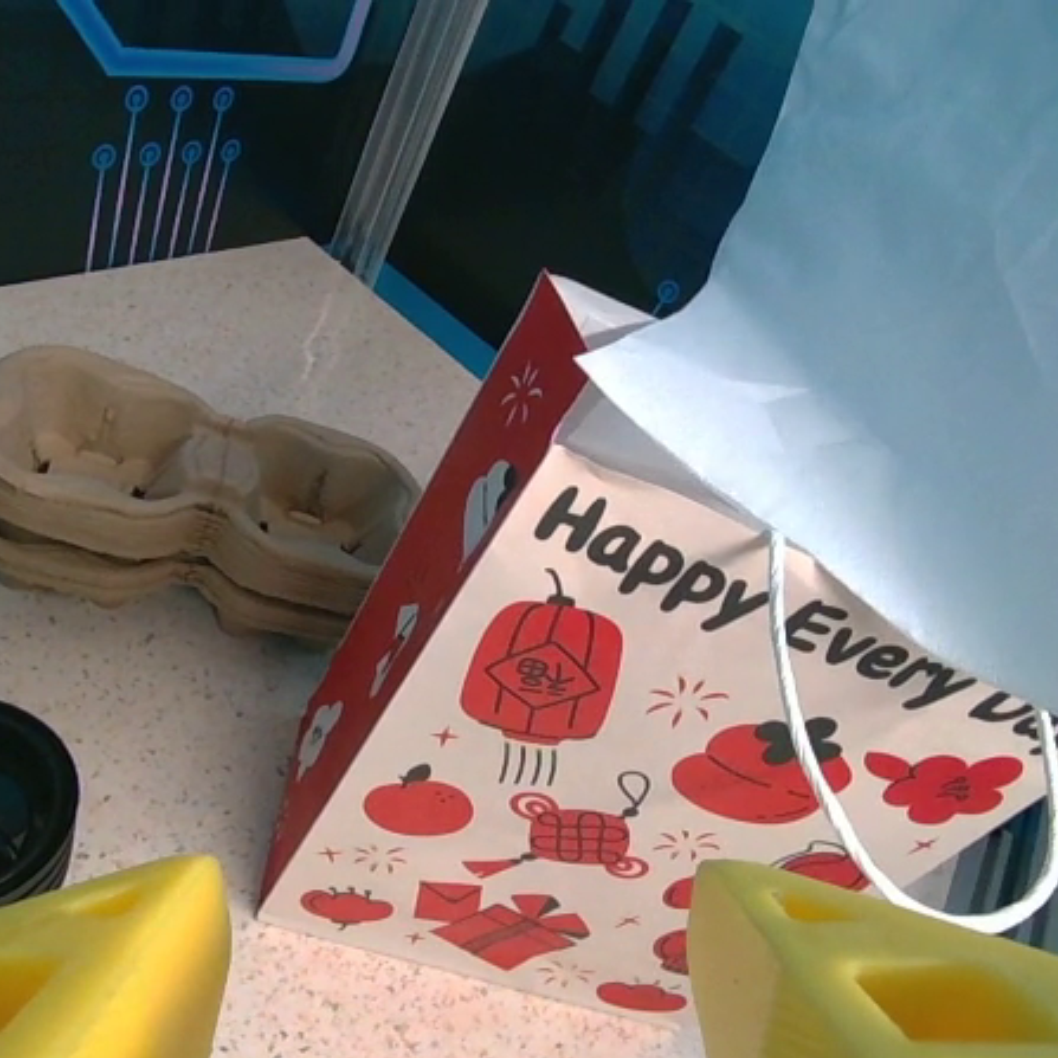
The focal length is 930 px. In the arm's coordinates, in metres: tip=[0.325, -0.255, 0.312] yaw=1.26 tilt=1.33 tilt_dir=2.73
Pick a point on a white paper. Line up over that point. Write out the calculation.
White paper: at (931, 365)
Where the gripper would land: below the image
Offset right in the image ≈ 0.115 m
Offset up in the image ≈ 0.155 m
Image right, in the arm's axes = (cos(yaw), sin(yaw)) = (cos(1.26), sin(1.26)) = (0.306, 0.952)
Image up, in the arm's axes = (-sin(yaw), cos(yaw)) = (-0.952, 0.306)
Move = offset right · image right + offset up · image up = 0.115 · (0.306, 0.952) + 0.155 · (-0.952, 0.306) = (-0.112, 0.157) m
New position = tip + move = (0.325, -0.255) + (-0.112, 0.157) = (0.213, -0.098) m
Distance to move = √((-0.112)² + 0.157²) = 0.193 m
Lined up before the move (within 0.02 m)? 0.193 ≥ 0.02, so no
